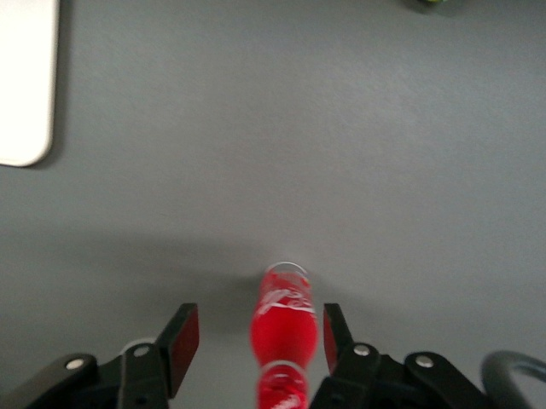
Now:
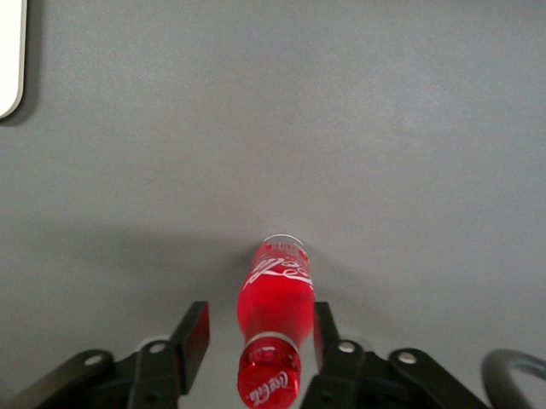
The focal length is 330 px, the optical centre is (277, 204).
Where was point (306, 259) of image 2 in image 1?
[308, 286]
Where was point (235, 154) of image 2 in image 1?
[242, 192]
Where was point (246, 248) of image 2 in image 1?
[252, 275]
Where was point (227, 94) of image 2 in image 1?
[233, 138]
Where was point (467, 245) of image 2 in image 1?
[451, 269]
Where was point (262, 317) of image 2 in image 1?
[272, 349]
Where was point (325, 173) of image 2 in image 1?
[322, 207]
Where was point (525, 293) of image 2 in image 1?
[505, 310]
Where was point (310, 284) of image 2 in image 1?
[312, 312]
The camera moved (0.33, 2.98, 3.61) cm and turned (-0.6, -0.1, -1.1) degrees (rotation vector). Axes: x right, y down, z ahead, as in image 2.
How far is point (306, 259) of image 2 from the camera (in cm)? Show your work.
Match in image 1: (308, 286)
Lens distortion: small
With the camera's turn undone = (308, 286) rotated by (0.6, 0.1, 1.1) degrees = (307, 283)
Shift in y = 283 - 259 = 24 px
Pixels from centre = 283 - 204 = 79 px
Depth = (focal length * move down - pixels from centre * move ahead) / shift = (330 * 2.98 - 79 * 3.61) / 24 = (983.4 - 285.19) / 24 = 698.21 / 24 = 29.1 cm
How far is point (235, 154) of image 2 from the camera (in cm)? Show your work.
Match in image 1: (242, 192)
Lens distortion: small
With the camera's turn undone = (242, 192) rotated by (0.6, 0.1, 1.1) degrees = (243, 188)
Shift in y = 188 - 154 = 34 px
Pixels from centre = 188 - 204 = -16 px
Depth = (focal length * move down - pixels from centre * move ahead) / shift = (330 * 2.98 - (-16) * 3.61) / 34 = (983.4 - (-57.76)) / 34 = 1041.16 / 34 = 30.6 cm
